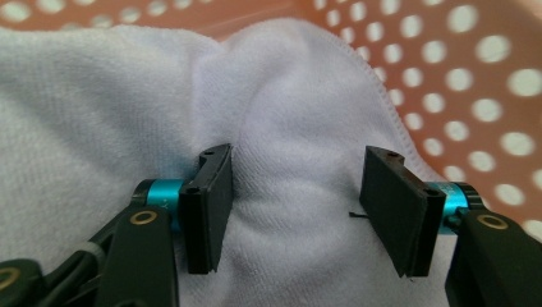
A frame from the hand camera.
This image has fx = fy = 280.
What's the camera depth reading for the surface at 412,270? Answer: 79 millimeters
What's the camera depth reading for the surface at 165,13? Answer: 179 millimeters
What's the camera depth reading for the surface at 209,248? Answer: 78 millimeters
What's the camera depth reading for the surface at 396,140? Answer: 156 millimeters
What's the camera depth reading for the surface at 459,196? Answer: 81 millimeters
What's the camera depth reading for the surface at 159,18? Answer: 178 millimeters
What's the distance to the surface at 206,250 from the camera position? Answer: 78 millimeters
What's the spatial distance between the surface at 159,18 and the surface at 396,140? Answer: 165 millimeters
